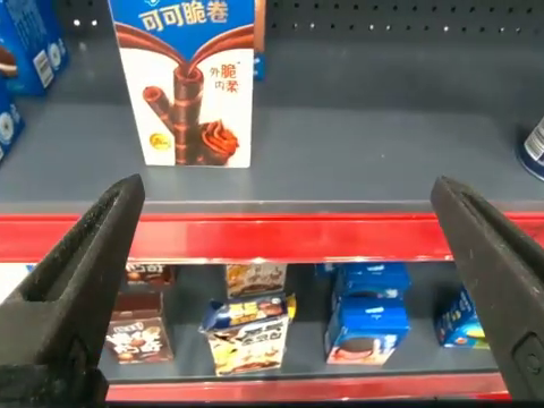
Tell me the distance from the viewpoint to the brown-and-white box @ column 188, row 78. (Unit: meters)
It's about 0.230 m away.

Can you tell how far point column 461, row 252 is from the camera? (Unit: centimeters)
Looks like 10.7 cm.

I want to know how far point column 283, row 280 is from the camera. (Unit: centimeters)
I'd say 61.6 cm.

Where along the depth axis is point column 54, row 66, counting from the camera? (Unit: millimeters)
Depth: 349 mm.

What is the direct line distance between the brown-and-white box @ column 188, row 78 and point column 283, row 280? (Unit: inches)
~17.5 in

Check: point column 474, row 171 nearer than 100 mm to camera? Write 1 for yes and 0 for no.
0

